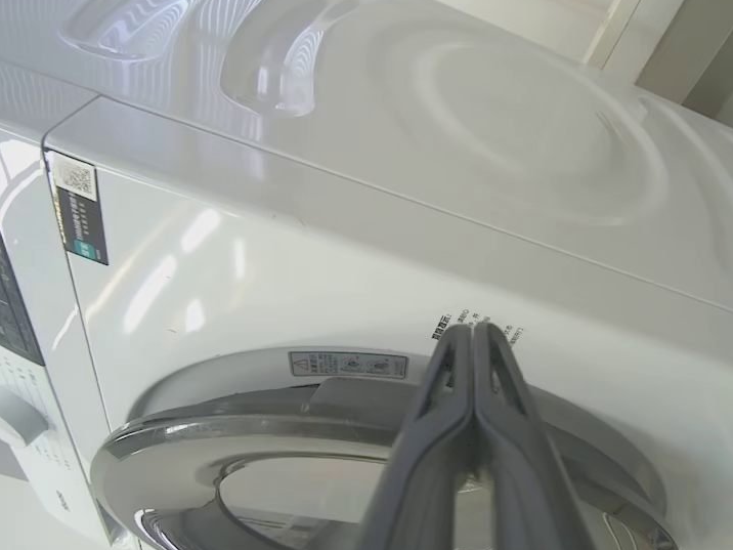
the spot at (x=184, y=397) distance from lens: 34.9 centimeters
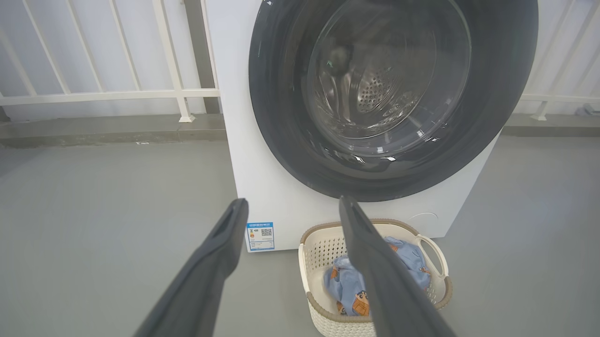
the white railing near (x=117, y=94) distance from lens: 104.3 centimeters
